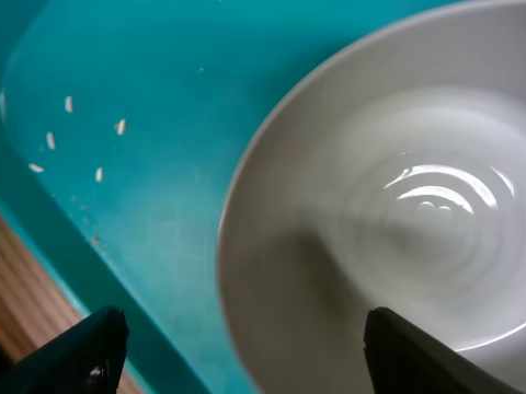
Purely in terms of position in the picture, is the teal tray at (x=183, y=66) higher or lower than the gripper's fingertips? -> Higher.
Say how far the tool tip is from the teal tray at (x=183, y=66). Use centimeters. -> 9.5 centimeters.
